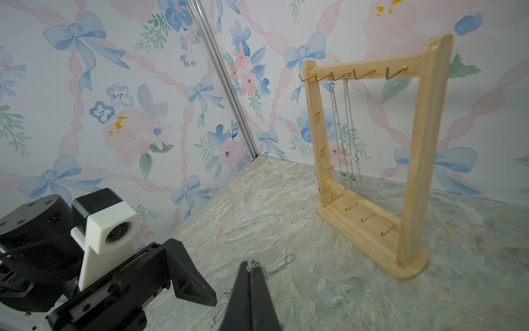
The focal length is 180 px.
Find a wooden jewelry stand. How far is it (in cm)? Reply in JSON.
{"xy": [399, 254], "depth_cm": 34.3}
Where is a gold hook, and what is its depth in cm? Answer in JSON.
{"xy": [405, 67], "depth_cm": 21.9}
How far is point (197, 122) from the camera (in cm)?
81.2
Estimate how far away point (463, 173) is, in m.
0.424
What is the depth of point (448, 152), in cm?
42.4
